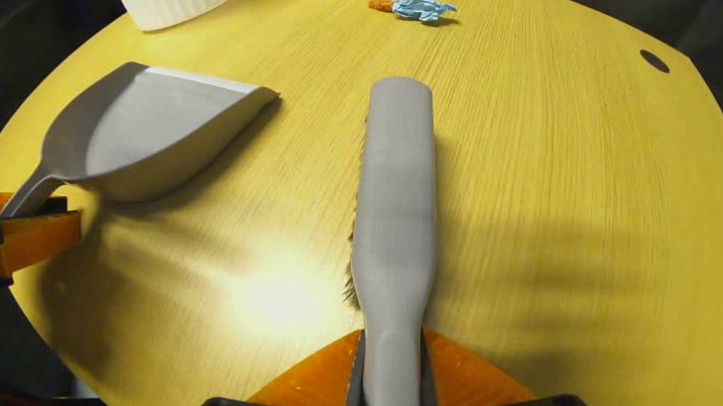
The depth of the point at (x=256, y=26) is 33 cm.
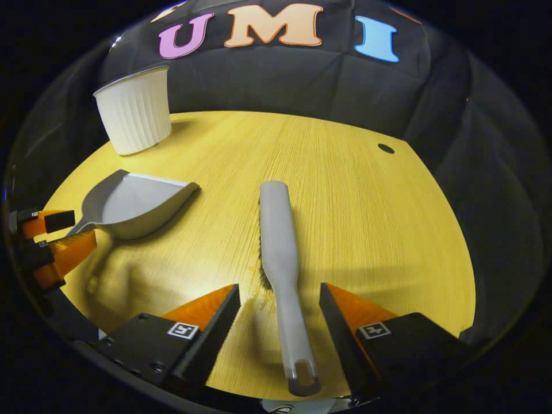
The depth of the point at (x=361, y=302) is 9 cm.
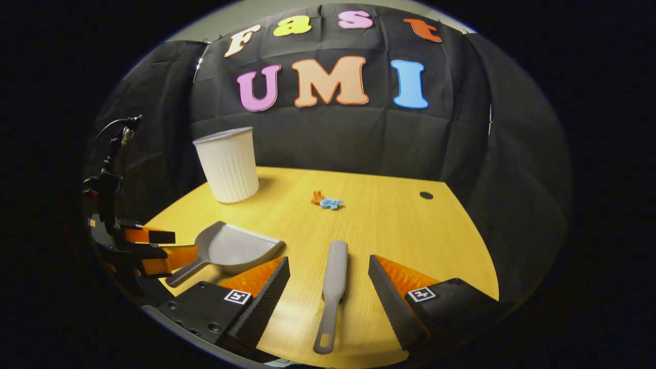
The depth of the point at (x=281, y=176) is 79 cm.
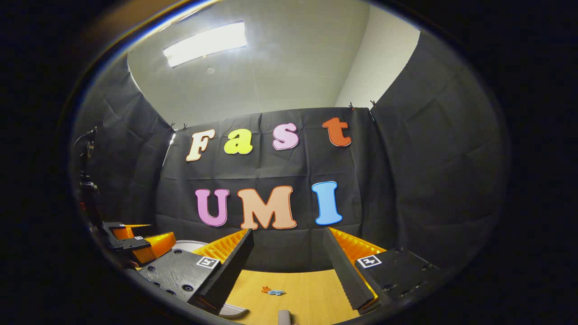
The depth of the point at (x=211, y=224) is 82 cm.
